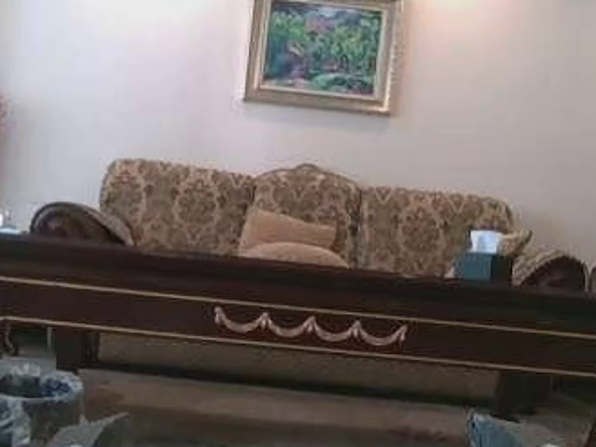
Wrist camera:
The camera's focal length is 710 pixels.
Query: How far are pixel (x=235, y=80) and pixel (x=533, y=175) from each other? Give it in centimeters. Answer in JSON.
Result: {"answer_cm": 170.7}
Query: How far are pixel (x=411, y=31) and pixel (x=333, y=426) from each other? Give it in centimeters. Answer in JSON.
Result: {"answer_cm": 245.2}
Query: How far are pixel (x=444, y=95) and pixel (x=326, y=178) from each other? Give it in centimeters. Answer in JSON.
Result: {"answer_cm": 85.9}
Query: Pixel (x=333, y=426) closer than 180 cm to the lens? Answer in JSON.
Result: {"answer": false}
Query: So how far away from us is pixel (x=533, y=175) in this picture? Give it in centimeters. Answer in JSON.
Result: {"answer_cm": 396.9}
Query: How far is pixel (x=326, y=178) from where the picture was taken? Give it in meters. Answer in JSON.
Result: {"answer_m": 3.681}
